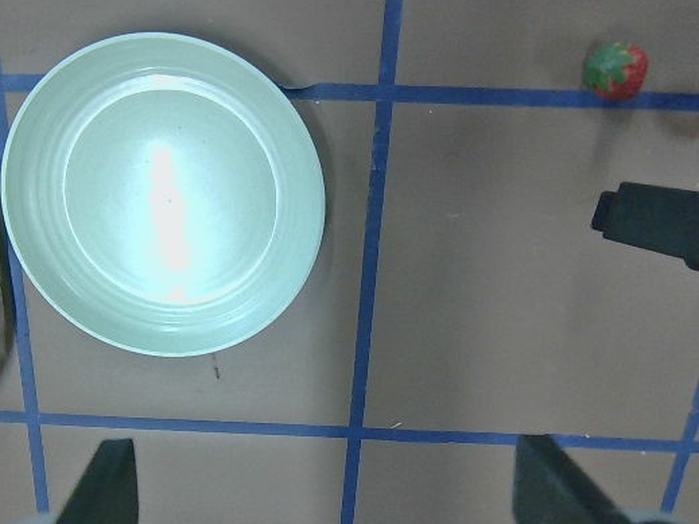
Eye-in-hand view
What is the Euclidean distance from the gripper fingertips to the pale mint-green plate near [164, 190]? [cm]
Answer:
27.2
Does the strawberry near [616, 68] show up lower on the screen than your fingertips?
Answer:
no
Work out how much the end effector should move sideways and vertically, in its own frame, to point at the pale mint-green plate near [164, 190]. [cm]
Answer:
left by 8.9, up by 5.4
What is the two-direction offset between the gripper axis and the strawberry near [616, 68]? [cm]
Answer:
right by 16.7, up by 12.2
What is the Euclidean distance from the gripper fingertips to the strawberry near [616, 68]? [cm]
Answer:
29.8
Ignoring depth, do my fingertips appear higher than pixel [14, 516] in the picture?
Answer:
yes
